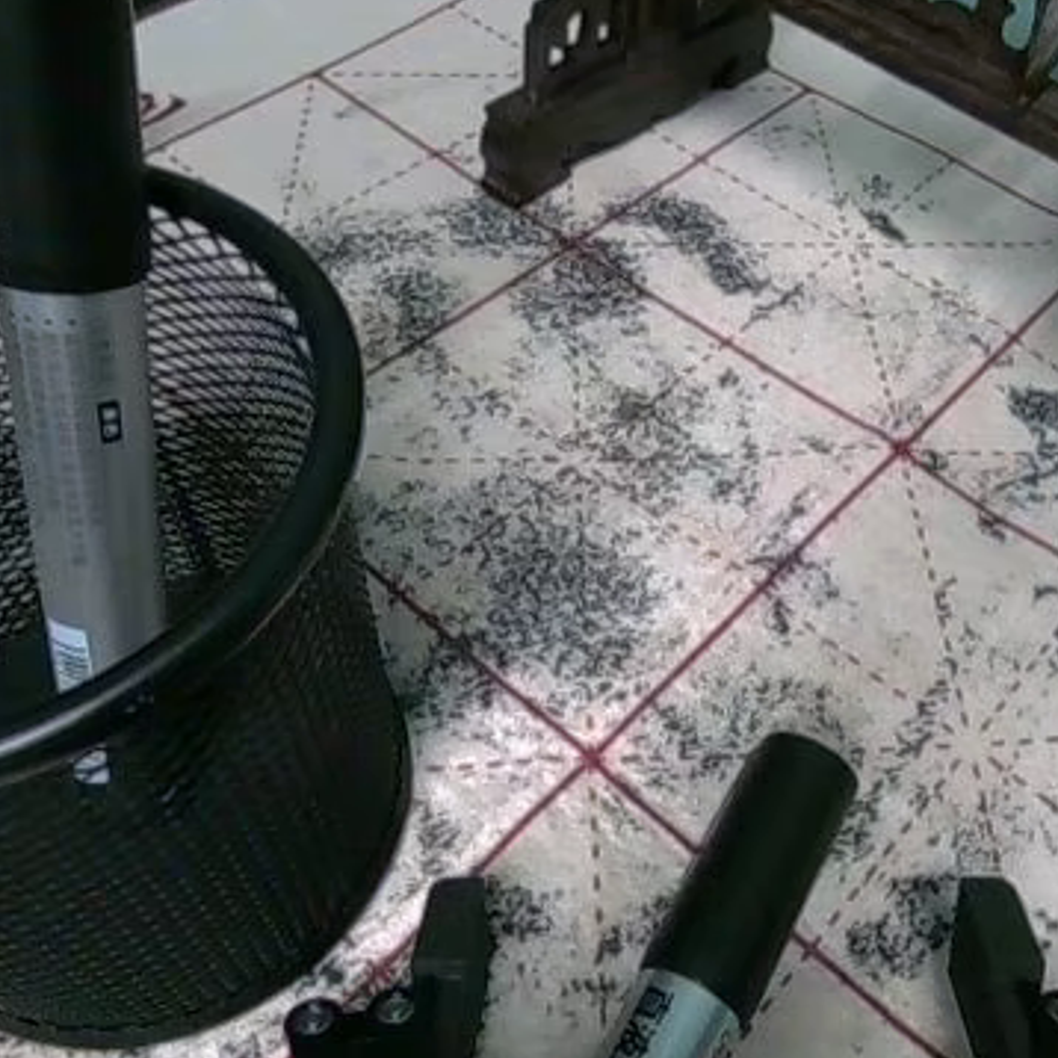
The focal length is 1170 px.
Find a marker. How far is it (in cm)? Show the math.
Pixel: (710, 961)
Endpoints: (654, 943), (764, 994)
Span in pixels = √((764 - 654)² + (994 - 943)²) = 121 px
Real span ≈ 1.8 cm
Distance from the camera = focal length · real span / span in pixels = 1170 · 1.8 / 121 = 17.4 cm
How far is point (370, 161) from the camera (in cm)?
29.6
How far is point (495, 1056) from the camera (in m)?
0.17
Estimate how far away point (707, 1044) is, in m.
0.17
